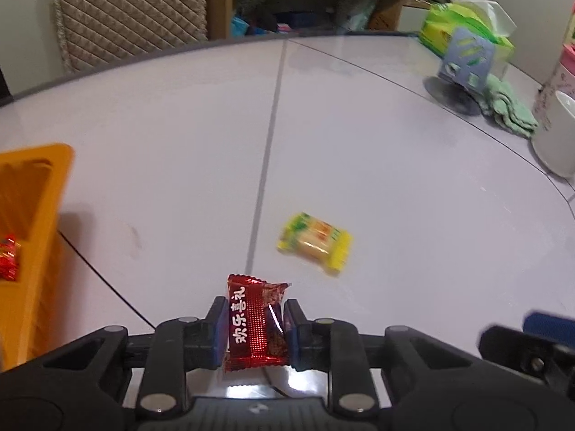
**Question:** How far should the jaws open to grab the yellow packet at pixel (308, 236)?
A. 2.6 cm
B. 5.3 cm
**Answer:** A

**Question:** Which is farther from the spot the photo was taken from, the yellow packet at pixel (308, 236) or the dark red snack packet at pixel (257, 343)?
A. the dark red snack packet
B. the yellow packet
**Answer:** B

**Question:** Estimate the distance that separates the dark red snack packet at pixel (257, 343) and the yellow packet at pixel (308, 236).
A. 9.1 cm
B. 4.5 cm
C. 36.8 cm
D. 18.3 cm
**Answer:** A

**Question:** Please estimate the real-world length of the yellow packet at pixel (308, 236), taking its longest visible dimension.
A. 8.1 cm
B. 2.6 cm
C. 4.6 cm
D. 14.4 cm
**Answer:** C

